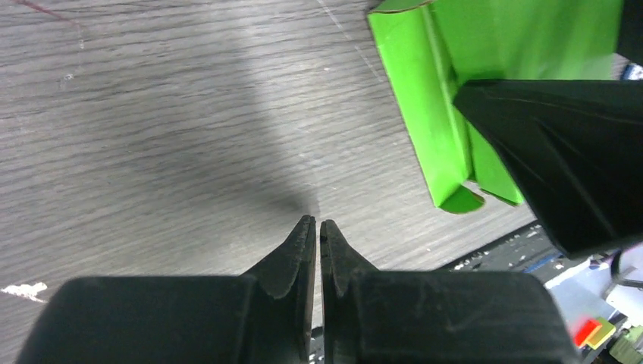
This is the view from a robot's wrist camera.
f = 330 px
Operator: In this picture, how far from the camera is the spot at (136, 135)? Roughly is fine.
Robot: 11 centimeters
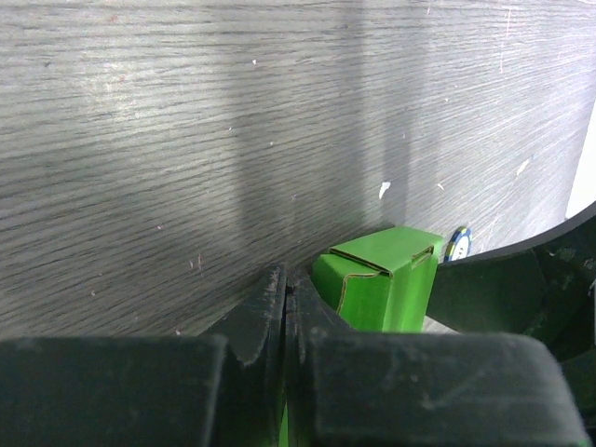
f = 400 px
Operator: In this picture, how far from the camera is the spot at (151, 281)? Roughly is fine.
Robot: 11 centimeters
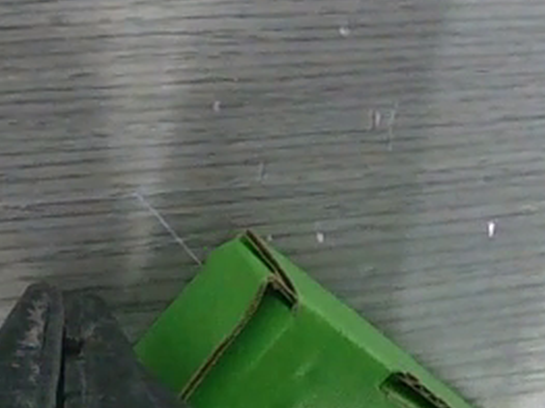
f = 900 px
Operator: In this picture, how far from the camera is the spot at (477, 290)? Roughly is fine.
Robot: 18 centimeters
